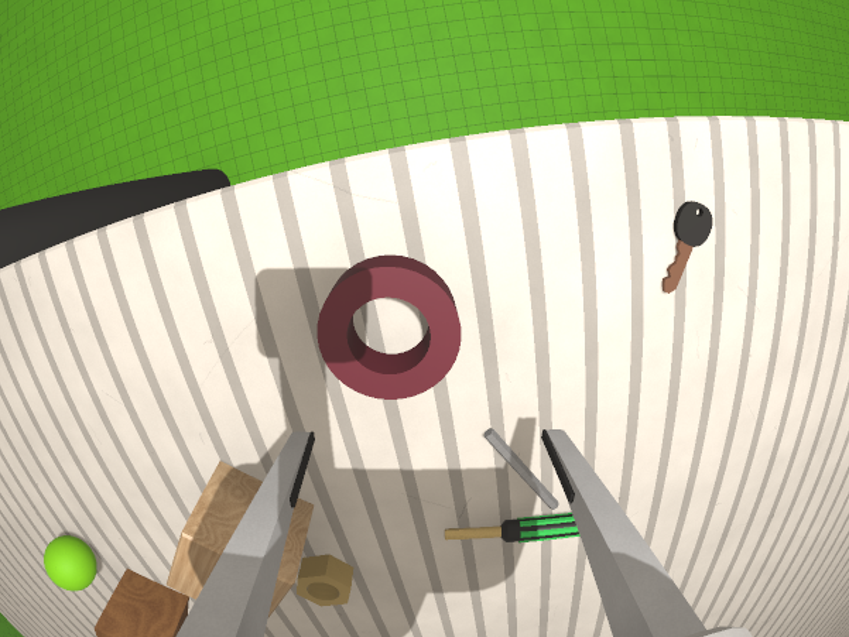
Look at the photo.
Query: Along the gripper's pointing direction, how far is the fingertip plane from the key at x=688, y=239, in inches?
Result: Around 1.0 inches forward.
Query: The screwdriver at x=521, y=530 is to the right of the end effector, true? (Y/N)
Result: Y.
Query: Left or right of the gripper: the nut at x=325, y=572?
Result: The answer is left.
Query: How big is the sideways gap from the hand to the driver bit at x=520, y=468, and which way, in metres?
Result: About 0.047 metres right, I think.
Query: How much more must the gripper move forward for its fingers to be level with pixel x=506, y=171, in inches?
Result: Something like 1.2 inches.
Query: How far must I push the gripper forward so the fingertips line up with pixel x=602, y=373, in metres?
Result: Close to 0.030 metres.
